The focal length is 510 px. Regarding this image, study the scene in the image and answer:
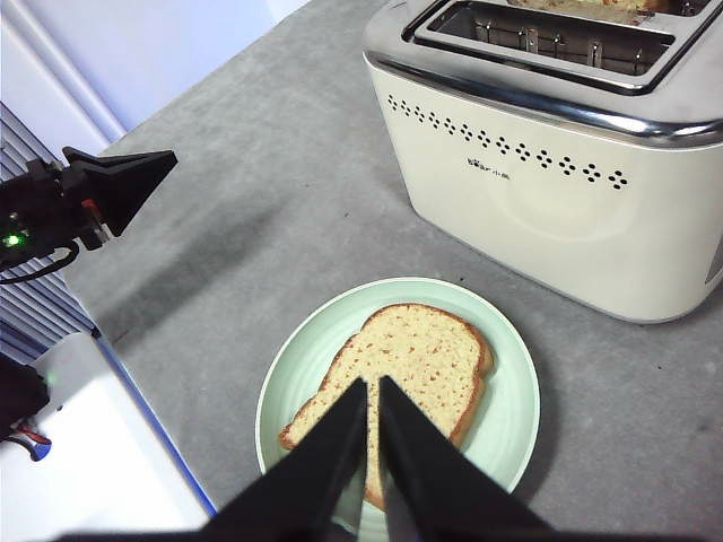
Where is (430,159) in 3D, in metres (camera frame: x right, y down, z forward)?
(0.044, -0.079, 0.366)

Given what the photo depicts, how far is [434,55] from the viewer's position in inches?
12.05

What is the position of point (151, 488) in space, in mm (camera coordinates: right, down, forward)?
(-170, 171, 399)

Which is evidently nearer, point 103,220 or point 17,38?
point 103,220

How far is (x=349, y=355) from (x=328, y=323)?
0.129 feet

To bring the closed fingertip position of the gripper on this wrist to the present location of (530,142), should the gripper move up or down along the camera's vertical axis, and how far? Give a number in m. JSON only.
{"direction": "up", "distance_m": 0.099}

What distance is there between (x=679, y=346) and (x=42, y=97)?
1311 mm

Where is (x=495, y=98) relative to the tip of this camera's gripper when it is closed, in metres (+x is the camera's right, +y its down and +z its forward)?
(0.067, -0.122, 0.154)

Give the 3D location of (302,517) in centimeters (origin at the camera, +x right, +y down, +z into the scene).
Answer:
(-0.9, 3.3, 6.8)

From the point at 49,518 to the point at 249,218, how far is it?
0.32 meters

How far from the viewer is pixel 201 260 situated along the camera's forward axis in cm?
53.3

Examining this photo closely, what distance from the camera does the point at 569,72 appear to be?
0.857ft

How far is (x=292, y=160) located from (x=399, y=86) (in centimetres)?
28.3

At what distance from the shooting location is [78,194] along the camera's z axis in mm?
399

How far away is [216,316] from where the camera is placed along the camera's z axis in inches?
18.94

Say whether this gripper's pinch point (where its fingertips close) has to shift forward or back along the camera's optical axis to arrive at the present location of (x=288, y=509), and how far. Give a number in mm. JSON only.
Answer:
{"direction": "back", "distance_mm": 53}

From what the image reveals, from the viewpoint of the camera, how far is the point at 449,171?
0.36 metres

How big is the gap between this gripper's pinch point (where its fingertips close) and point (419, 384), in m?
0.24

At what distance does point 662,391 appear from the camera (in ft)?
1.08

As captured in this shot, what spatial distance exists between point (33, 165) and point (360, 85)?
1.264ft

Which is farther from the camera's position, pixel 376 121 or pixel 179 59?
pixel 179 59

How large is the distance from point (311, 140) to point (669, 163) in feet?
1.43

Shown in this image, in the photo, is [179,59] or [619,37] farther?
[179,59]

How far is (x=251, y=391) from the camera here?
1.381 ft

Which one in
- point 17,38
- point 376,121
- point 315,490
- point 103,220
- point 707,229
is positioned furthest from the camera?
point 17,38

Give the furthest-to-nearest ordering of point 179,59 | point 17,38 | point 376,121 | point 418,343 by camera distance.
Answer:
1. point 179,59
2. point 17,38
3. point 376,121
4. point 418,343

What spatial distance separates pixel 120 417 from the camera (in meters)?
0.45
